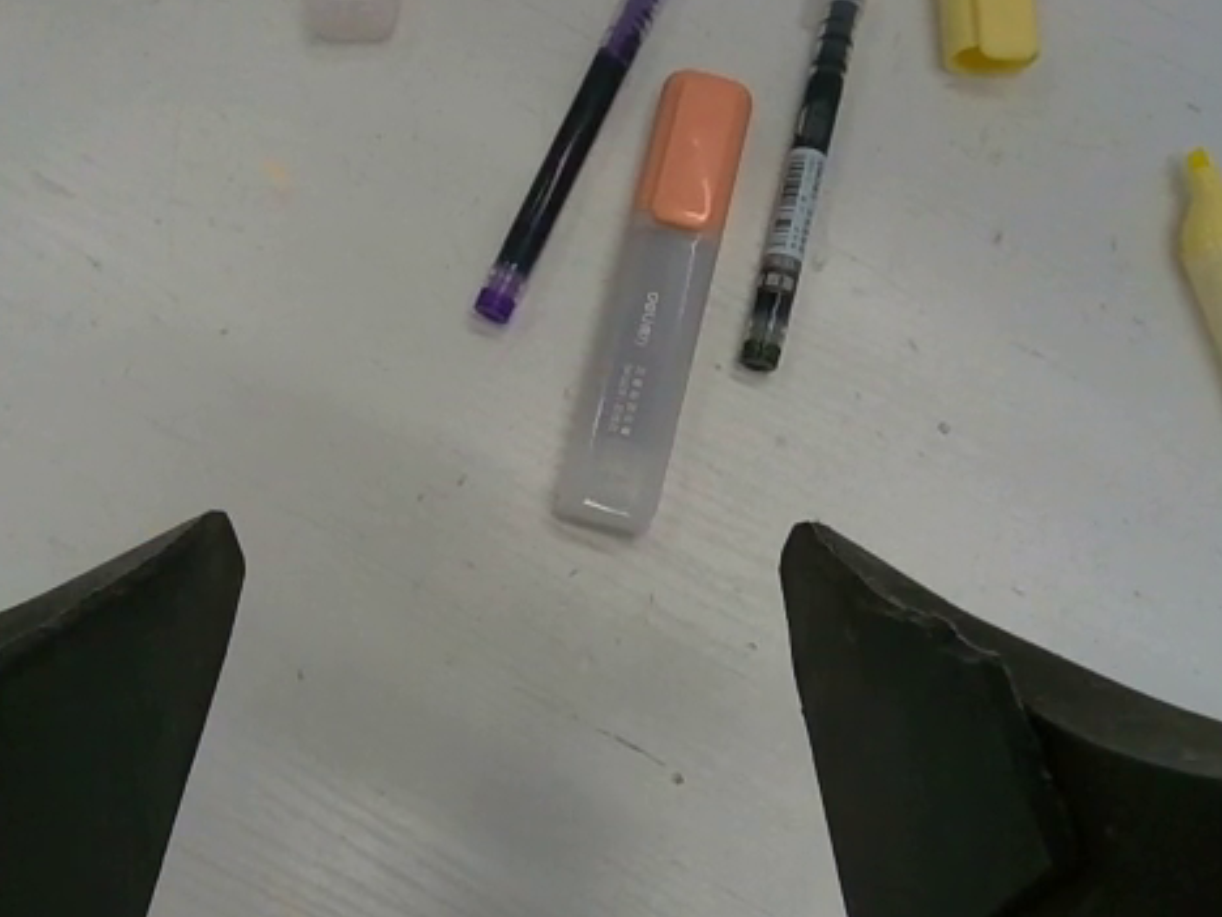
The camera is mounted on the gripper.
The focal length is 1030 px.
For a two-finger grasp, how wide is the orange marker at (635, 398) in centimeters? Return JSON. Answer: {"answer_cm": 2.1}
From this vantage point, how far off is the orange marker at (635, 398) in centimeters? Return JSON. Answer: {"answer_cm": 24.0}
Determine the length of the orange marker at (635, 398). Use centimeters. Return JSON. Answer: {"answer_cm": 11.5}
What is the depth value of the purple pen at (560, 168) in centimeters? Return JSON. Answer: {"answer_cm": 25.7}
